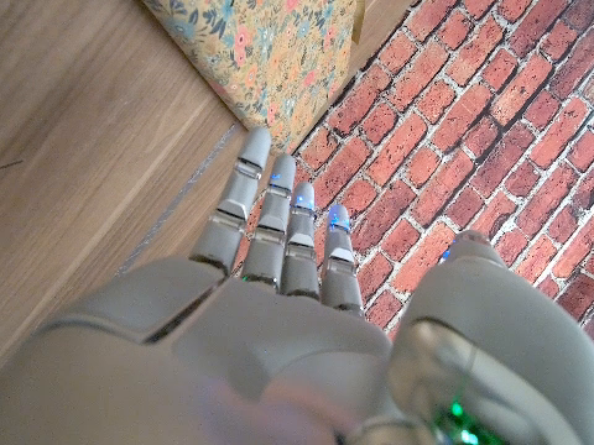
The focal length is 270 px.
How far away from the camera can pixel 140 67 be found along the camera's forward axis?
235mm

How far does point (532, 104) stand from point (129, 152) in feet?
2.654

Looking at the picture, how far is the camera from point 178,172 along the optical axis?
1.178 ft

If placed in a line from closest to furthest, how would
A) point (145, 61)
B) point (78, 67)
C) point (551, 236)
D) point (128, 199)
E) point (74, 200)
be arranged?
point (78, 67) → point (145, 61) → point (74, 200) → point (128, 199) → point (551, 236)

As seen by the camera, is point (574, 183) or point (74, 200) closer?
point (74, 200)

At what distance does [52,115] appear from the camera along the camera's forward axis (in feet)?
0.692

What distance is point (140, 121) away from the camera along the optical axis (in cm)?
26.8

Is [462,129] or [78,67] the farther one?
[462,129]

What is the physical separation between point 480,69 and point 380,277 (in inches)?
20.31

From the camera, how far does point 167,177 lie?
350mm

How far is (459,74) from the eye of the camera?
2.033ft

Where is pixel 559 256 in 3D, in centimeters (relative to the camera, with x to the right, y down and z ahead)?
(62.4, 7.4, 57.6)

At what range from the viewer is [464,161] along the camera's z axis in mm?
606

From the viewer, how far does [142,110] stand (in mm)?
262

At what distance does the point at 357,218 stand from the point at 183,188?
37.3cm

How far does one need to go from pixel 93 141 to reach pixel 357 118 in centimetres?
52.5

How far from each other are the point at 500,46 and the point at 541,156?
10.34 inches

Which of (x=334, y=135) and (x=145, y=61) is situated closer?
(x=145, y=61)

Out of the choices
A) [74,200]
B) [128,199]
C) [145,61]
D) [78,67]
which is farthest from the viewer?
[128,199]

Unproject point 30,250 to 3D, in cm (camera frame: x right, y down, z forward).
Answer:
(-22.8, 2.3, 27.0)

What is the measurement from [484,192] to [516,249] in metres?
0.145

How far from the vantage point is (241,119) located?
372mm

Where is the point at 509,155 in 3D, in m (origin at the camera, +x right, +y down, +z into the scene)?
(0.503, -0.148, 0.596)
